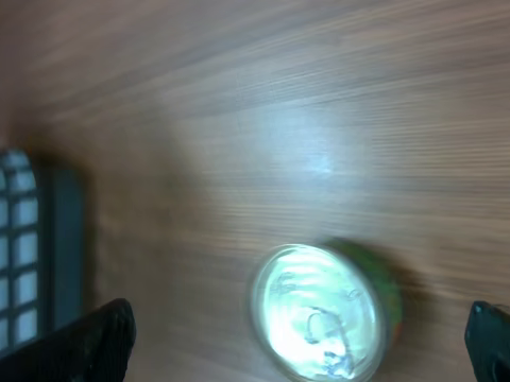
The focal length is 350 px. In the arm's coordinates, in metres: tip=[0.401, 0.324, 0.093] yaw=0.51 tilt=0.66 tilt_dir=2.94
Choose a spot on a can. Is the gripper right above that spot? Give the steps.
Can: pixel (326, 313)
Where the gripper would land: (400, 253)
Gap right in the picture ≈ -0.028 m
Gap up in the picture ≈ -0.027 m
Picture right, in the arm's axes = (cos(yaw), sin(yaw)) = (cos(0.51), sin(0.51)) = (0.873, 0.488)
Picture up, in the arm's axes = (-sin(yaw), cos(yaw)) = (-0.488, 0.873)
Move = gap right × picture right + gap up × picture up = -0.028 × (0.873, 0.488) + (-0.027) × (-0.488, 0.873) = (-0.011, -0.037) m
Goal = tip + move = (0.401, 0.324) + (-0.011, -0.037) = (0.390, 0.287) m
Distance to move = √((-0.011)² + (-0.037)²) = 0.039 m
Lined up (within 0.02 m)? 0.039 ≥ 0.02, so no
